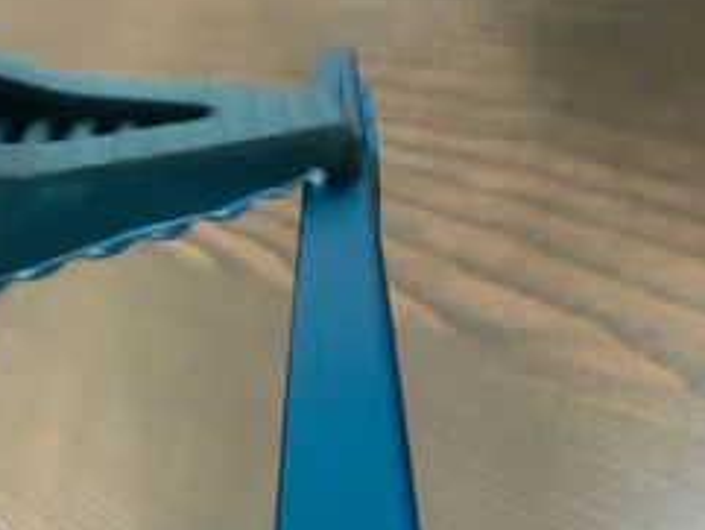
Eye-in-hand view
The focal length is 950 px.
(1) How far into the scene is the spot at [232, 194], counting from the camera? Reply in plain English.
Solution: 9.7 cm from the camera.
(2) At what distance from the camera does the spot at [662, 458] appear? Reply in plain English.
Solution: 27.4 cm from the camera.
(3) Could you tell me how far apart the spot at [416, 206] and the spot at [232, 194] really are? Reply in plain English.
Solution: Around 25.7 cm.
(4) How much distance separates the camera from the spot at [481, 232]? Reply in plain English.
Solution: Close to 33.1 cm.
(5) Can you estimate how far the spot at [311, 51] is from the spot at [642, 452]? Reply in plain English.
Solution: 21.8 cm or so.
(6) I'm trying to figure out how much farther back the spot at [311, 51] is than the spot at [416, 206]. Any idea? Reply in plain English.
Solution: Depth difference is 5.3 cm.
